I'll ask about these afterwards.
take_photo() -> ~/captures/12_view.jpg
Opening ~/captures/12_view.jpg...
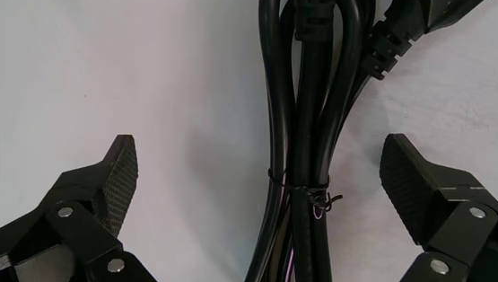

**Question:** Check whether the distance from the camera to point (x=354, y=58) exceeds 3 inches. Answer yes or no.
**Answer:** yes

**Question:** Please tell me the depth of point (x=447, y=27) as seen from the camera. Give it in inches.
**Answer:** 5.5 inches

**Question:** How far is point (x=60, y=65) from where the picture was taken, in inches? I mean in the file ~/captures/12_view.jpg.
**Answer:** 7.7 inches

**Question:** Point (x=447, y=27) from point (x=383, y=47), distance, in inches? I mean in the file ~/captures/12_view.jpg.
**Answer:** 1.2 inches

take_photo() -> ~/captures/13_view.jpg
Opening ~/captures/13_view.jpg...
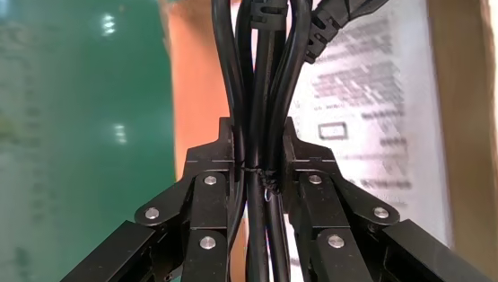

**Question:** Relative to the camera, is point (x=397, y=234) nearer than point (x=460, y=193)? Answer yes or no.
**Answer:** yes

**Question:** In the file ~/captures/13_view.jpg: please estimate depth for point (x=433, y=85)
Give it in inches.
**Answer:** 8.6 inches

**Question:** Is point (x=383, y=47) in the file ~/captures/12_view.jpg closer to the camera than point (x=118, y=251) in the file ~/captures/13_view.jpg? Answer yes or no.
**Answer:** no

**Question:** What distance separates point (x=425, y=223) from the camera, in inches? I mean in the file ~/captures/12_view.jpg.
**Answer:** 4.9 inches

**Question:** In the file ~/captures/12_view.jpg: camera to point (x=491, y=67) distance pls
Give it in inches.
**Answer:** 5.5 inches

